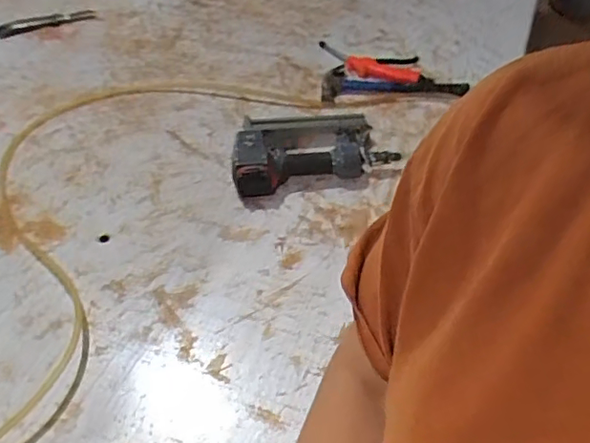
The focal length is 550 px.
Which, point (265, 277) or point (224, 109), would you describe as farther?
point (224, 109)

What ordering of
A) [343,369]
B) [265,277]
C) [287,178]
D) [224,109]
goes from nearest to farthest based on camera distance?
1. [343,369]
2. [265,277]
3. [287,178]
4. [224,109]

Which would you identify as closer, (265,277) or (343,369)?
(343,369)

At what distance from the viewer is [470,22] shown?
1305 millimetres

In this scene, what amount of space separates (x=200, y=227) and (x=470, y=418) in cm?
62.3

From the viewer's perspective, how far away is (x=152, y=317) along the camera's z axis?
0.731 metres

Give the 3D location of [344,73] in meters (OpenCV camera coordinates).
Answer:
(0.098, -0.295, 1.096)

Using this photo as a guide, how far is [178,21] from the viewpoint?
1238 mm

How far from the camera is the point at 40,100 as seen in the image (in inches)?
41.67

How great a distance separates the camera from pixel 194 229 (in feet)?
2.761

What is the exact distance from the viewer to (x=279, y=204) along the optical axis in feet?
2.853

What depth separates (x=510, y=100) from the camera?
10.08 inches

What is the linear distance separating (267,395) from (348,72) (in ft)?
2.237

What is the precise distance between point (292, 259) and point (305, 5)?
2.615 feet

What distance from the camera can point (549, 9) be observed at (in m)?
2.000

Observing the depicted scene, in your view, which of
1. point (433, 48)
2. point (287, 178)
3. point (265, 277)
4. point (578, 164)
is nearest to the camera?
point (578, 164)

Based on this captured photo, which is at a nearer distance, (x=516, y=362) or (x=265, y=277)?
(x=516, y=362)

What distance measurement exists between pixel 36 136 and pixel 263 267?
1.653 ft

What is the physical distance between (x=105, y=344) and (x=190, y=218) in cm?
23.7

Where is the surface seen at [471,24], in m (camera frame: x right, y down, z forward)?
(0.410, -0.459, 1.285)

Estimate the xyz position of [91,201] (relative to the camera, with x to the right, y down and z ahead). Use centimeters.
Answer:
(-32.3, -3.1, 87.4)

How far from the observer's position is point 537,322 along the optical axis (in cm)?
24.5
